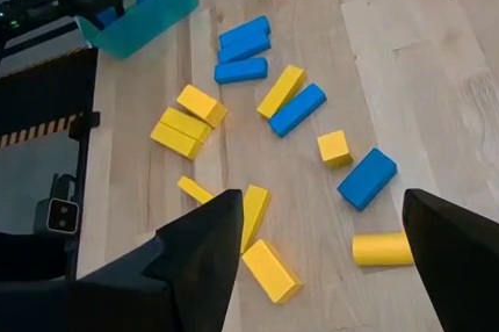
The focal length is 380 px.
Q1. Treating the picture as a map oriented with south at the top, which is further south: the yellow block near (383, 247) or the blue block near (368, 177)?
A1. the blue block

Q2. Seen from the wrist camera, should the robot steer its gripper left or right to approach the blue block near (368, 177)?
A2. right

